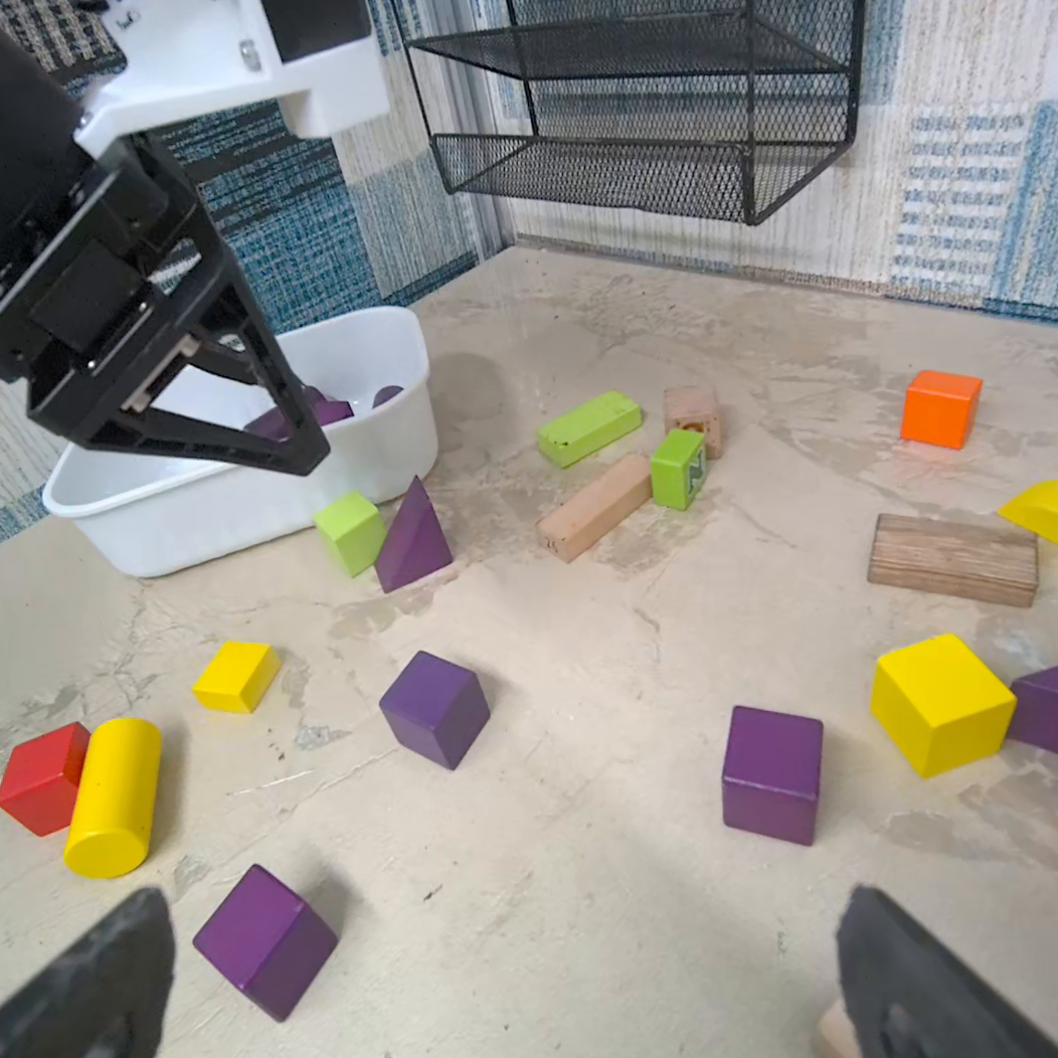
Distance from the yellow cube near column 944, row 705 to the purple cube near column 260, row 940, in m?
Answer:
0.237 metres
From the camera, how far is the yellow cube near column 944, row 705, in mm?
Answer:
225 millimetres
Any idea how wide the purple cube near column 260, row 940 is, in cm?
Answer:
4.0 centimetres
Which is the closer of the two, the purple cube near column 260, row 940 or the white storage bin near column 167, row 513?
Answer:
the purple cube
